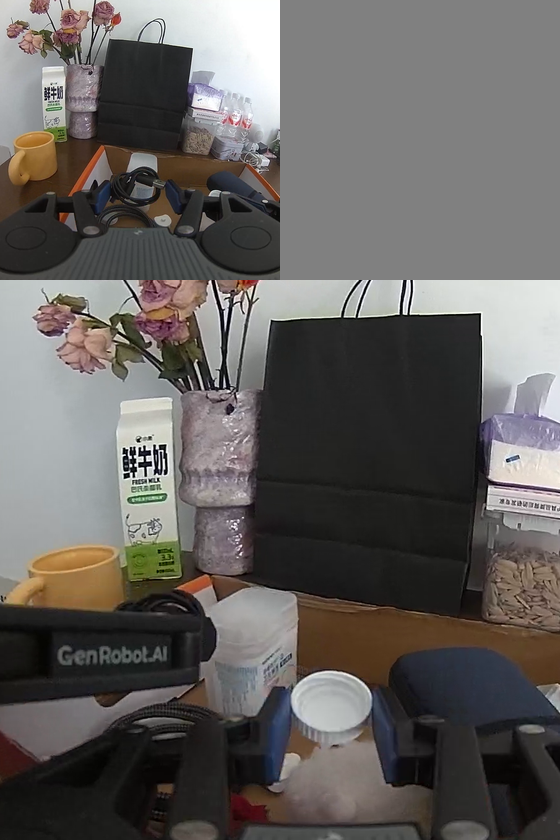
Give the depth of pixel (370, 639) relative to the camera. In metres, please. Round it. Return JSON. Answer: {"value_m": 0.32}
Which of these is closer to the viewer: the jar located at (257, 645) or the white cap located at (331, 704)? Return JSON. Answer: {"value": "white cap"}
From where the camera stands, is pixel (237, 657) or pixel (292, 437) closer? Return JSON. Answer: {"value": "pixel (237, 657)"}
